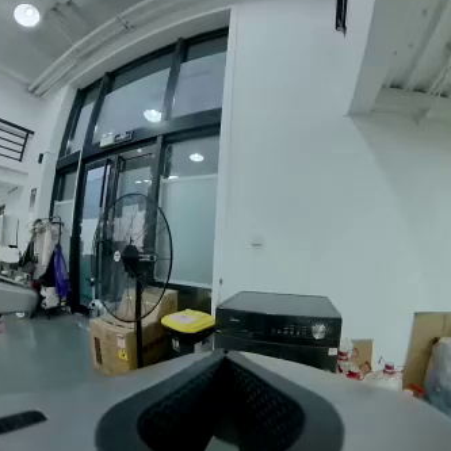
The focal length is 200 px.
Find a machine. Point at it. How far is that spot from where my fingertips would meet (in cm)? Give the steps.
Where the fingertips would meet: at (214, 350), depth ≈ 10.7 cm
Machine: at (278, 325), depth ≈ 88.2 cm
Ahead = object depth - fingertip depth = 88.2 - 10.7 = 77.5 cm
Right of the fingertips ≈ 24.0 cm
Down from the fingertips ≈ 27.3 cm
Distance = √(ahead² + right² + down²) = √(77.5² + 24.0² + 27.3²) = 85.6 cm
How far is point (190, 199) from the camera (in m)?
2.36
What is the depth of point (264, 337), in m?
0.90
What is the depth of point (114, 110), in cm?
302.0
